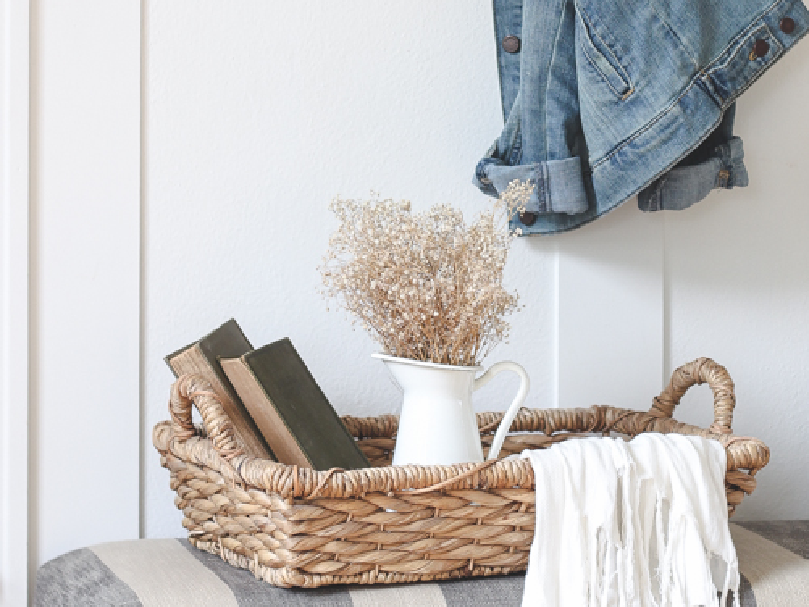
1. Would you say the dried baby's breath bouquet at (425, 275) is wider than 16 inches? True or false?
False
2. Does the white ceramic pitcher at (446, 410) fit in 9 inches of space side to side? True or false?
True
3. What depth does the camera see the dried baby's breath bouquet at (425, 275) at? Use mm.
2018
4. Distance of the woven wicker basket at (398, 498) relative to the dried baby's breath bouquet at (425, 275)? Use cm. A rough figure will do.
21
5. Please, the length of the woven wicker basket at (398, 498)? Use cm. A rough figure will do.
50
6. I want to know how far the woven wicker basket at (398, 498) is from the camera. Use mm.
1908
